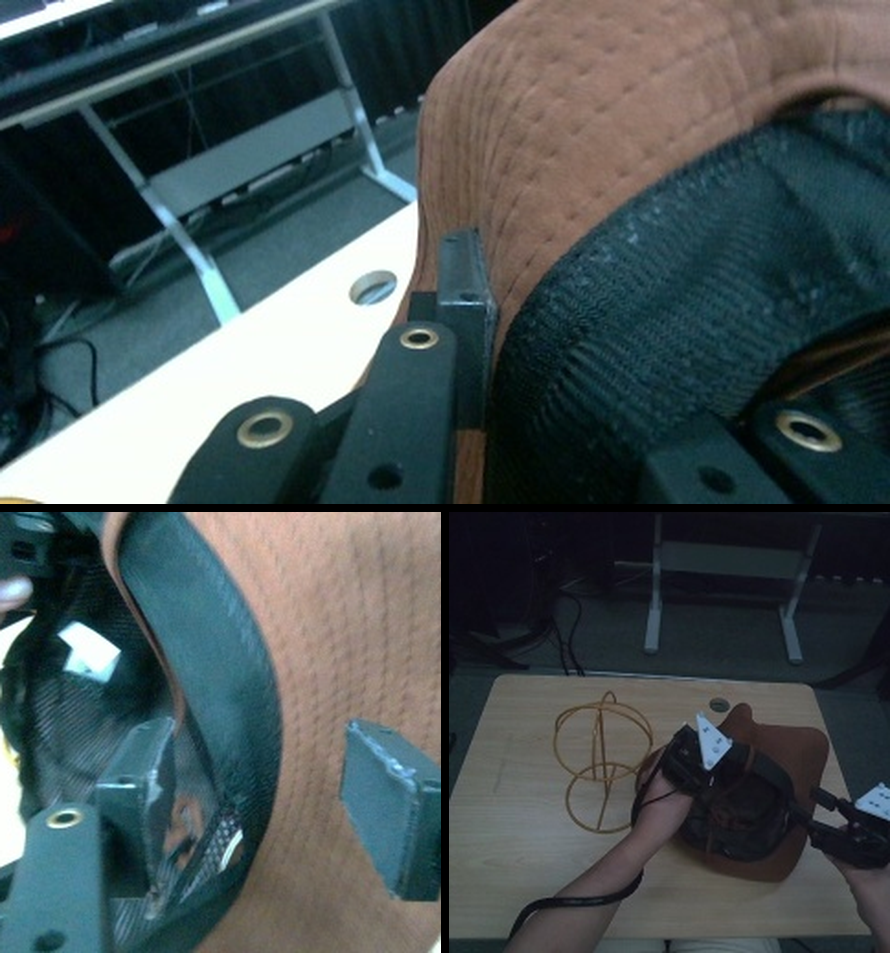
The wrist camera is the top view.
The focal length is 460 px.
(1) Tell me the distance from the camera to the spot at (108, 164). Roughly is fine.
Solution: ~1.6 m.
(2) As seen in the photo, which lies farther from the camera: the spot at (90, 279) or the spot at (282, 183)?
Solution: The spot at (282, 183).
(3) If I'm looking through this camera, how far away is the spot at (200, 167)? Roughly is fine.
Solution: ~1.5 m.
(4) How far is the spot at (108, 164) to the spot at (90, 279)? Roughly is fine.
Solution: ~0.5 m.
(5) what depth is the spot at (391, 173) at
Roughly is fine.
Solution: ~1.8 m.
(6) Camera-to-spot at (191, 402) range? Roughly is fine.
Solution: ~0.4 m.
